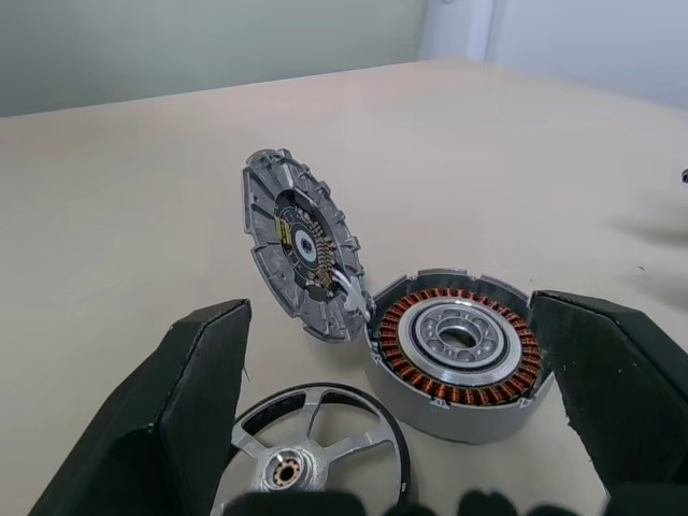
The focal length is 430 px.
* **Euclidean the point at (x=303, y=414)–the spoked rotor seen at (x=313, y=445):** 14mm
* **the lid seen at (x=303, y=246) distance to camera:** 185mm
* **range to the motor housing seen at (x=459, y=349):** 191mm
